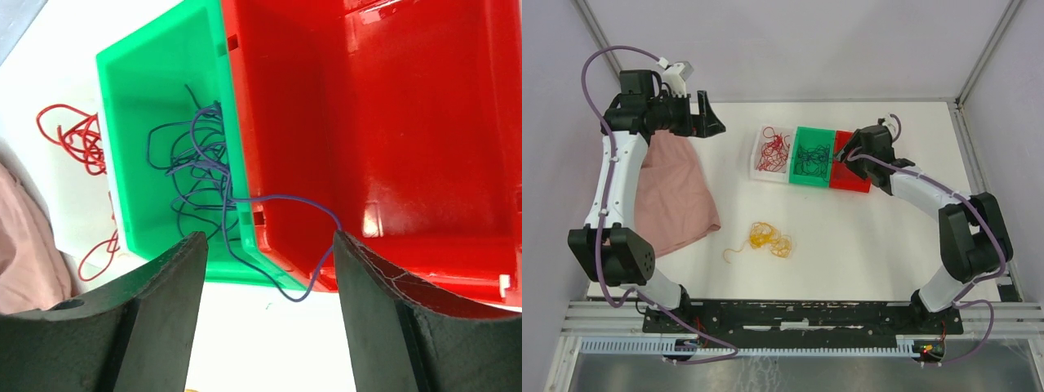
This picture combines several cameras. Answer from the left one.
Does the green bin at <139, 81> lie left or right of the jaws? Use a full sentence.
Relative to my fingers, the green bin at <139, 81> is on my left.

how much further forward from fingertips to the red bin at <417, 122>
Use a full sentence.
In the pointing direction, the distance still to close between the jaws and the red bin at <417, 122> is 8.0 cm.

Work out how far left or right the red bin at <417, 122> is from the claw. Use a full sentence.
Measured sideways from the fingers, the position of the red bin at <417, 122> is 8.6 cm to the right.

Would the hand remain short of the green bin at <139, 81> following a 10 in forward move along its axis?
no

